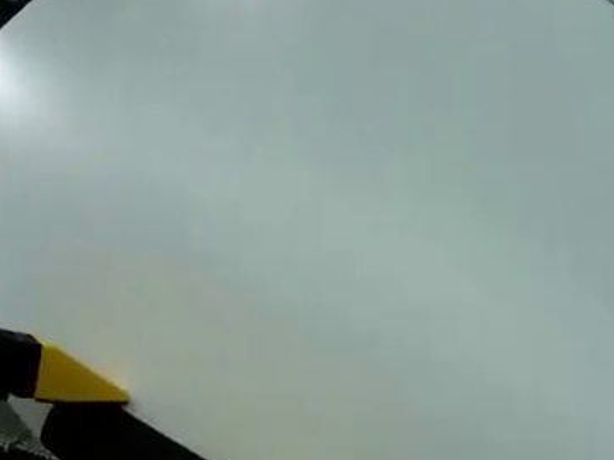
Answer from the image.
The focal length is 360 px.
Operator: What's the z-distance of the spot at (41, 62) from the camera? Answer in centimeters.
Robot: 29.0 centimeters
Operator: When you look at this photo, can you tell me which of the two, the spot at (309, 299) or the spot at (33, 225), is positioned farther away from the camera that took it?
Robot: The spot at (33, 225)
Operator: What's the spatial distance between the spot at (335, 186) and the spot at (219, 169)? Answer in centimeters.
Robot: 6.0 centimeters
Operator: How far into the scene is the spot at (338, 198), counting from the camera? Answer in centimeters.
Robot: 16.8 centimeters
